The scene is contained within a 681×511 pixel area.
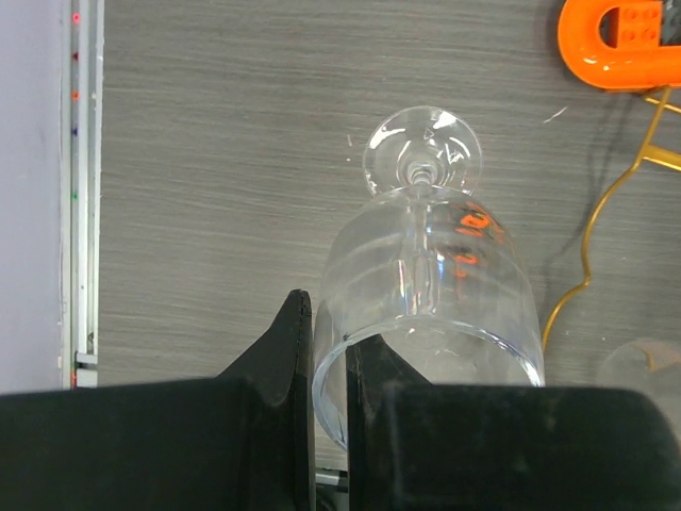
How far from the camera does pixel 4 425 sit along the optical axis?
0.106 feet

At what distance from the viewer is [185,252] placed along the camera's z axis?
1.505ft

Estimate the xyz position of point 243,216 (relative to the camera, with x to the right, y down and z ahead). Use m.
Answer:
(-0.094, -0.038, 0.448)

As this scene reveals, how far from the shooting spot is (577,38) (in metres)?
0.372

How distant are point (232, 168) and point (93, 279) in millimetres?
196

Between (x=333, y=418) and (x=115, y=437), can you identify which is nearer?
(x=115, y=437)

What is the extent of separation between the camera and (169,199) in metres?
0.453

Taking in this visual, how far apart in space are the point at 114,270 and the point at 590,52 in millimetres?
481

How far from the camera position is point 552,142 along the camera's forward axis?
41.2cm

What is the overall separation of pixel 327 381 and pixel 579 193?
1.269 ft

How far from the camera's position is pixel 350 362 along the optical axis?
0.098 metres

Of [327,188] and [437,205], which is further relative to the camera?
[327,188]

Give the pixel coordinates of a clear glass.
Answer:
(428, 289)

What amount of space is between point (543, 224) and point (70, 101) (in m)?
0.502

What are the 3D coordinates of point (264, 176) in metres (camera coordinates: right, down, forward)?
(-0.073, -0.076, 0.441)

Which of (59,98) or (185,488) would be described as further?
(59,98)

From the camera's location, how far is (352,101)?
42.3 centimetres

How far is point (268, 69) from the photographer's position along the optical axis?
426mm
